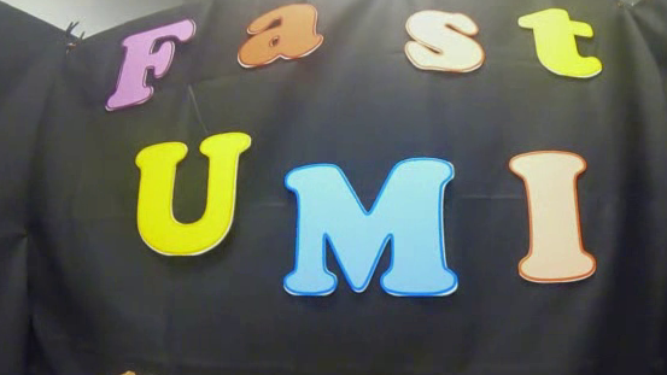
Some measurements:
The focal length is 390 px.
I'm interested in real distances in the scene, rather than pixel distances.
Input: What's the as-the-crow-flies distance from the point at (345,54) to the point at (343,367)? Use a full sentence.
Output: Taking depth into account, the point at (345,54) and the point at (343,367) are 0.794 m apart.
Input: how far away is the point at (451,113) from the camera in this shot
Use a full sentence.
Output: The camera's distance to the point at (451,113) comes out to 0.801 m.
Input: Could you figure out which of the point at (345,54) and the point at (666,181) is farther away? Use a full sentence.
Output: Checking the point at (345,54) against the point at (666,181), the farther from the camera turns out to be the point at (345,54).
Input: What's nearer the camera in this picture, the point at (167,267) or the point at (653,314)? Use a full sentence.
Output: Weighing the point at (167,267) against the point at (653,314) for camera distance, the nearer is the point at (653,314).
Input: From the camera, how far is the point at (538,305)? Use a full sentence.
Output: The z-distance from the camera to the point at (538,305) is 0.648 m.
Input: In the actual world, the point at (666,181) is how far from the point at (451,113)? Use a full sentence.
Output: In the real scene, the point at (666,181) and the point at (451,113) are separated by 0.507 m, point to point.
